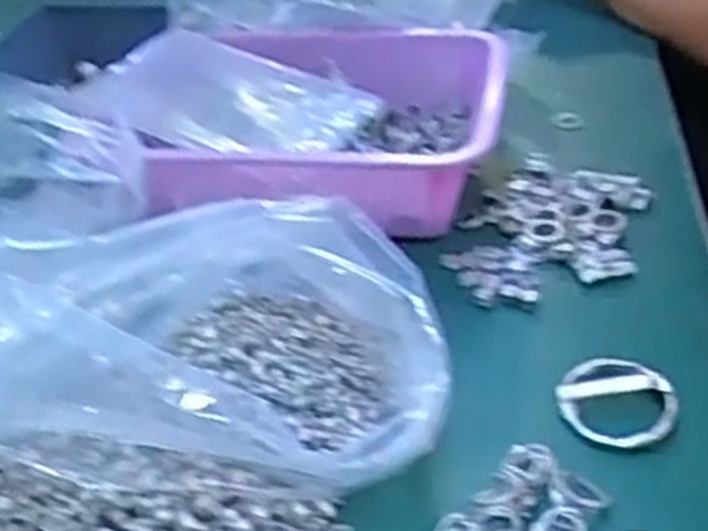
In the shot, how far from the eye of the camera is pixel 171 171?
0.676 m

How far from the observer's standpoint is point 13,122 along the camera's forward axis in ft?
2.162

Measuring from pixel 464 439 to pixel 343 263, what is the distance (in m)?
0.113

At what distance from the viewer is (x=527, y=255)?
65.8cm

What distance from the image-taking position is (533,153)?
766 mm

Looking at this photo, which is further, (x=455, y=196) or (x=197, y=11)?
(x=197, y=11)

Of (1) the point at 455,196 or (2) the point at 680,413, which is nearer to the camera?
(2) the point at 680,413

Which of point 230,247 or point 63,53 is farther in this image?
point 63,53

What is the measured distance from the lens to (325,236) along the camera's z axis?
52.2 cm

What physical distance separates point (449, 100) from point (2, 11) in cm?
68.0

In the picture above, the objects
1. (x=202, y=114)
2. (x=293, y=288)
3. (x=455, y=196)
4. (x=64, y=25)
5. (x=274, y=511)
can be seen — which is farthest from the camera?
(x=64, y=25)

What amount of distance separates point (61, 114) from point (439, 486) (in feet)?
1.143

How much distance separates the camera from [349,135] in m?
0.759

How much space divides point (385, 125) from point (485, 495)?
14.48 inches

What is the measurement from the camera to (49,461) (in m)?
0.495

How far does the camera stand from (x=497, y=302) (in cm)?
62.1

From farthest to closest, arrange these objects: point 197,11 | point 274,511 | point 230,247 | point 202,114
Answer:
1. point 197,11
2. point 202,114
3. point 230,247
4. point 274,511

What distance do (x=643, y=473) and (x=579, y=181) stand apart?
26.9cm

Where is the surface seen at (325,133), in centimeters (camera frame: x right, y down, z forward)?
(-2.1, -10.0, 74.8)

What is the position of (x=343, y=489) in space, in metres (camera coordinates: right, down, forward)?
(-0.005, 0.111, 0.490)

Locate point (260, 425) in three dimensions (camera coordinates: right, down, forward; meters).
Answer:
(-0.048, 0.082, 0.504)

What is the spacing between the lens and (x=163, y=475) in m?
0.494

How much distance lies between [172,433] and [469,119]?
1.282 feet
